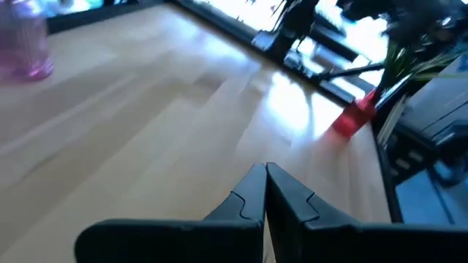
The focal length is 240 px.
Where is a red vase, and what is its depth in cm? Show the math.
Position in the image: (358, 113)
Edges: (337, 132), (376, 97)
Span in the image = √((376 - 337)² + (132 - 97)²) = 52 px
Actual span ≈ 12.3 cm
Depth = focal length × actual span / span in the image = 240 × 12.3 / 52 = 56.8 cm
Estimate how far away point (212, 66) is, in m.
0.57
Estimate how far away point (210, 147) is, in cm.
40.1
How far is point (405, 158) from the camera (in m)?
0.76
